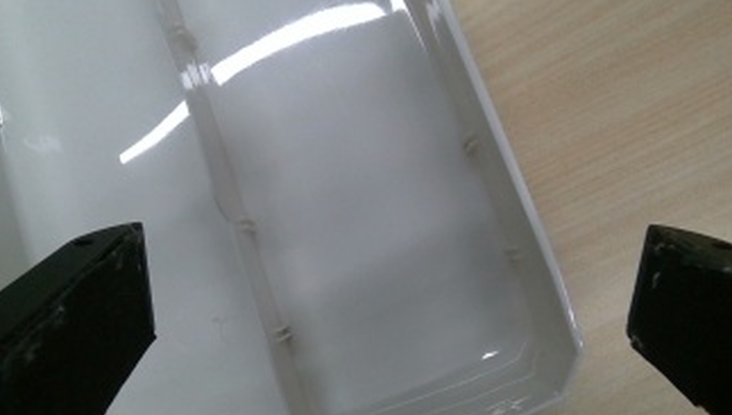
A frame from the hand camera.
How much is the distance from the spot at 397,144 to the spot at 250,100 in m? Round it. 0.06 metres
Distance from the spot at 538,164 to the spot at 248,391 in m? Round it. 0.13 metres
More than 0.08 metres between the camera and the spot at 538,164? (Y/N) Y
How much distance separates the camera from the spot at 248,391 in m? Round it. 0.17 metres
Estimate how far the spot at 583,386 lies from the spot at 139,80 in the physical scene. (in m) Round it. 0.19 metres
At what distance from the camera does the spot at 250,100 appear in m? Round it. 0.18 metres
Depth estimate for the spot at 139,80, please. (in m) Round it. 0.18 metres
